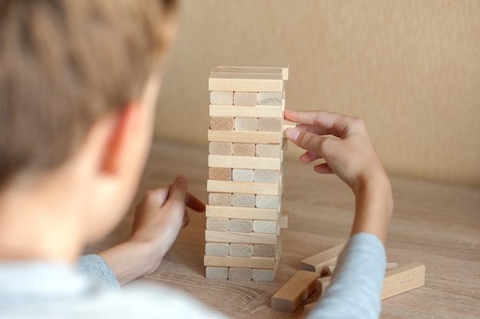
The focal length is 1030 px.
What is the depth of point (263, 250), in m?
1.11
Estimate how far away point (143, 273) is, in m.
1.13
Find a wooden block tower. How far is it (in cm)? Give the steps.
Pixel: (245, 172)
Edges: (241, 279), (248, 66)
Span in the image = √((248 − 241)² + (279 − 66)²) = 213 px
True span ≈ 22.5 cm
Depth = focal length × true span / span in the image = 1030 × 22.5 / 213 = 108.8 cm
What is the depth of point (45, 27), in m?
0.71
